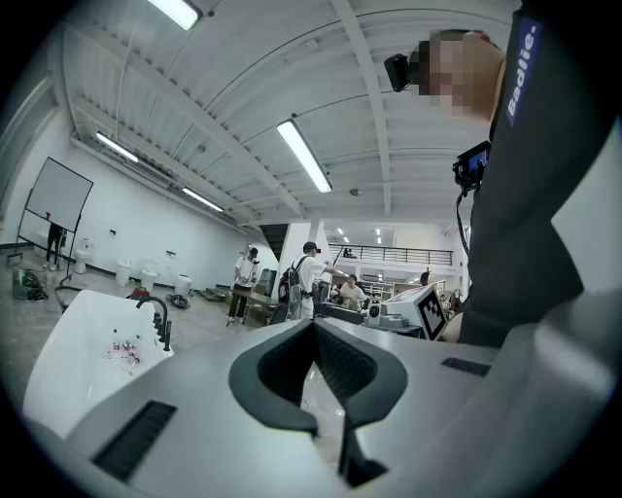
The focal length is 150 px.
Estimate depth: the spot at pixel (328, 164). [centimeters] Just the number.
213.5
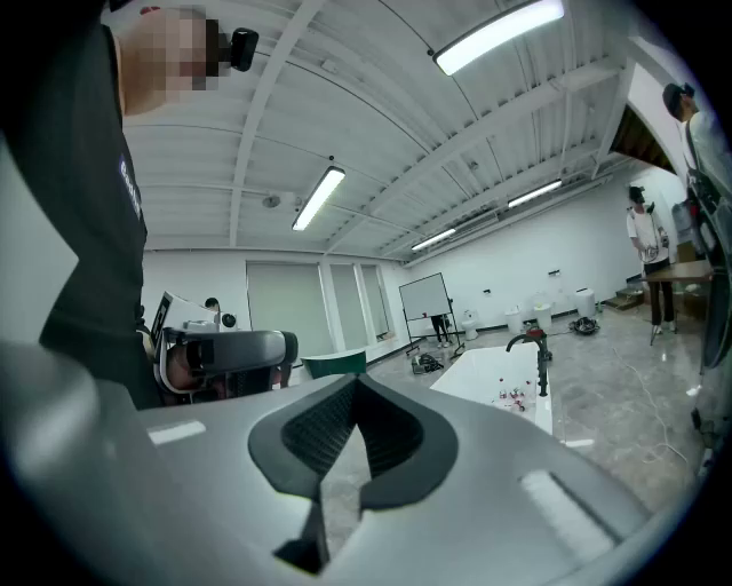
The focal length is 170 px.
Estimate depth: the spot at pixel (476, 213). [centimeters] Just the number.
368.0
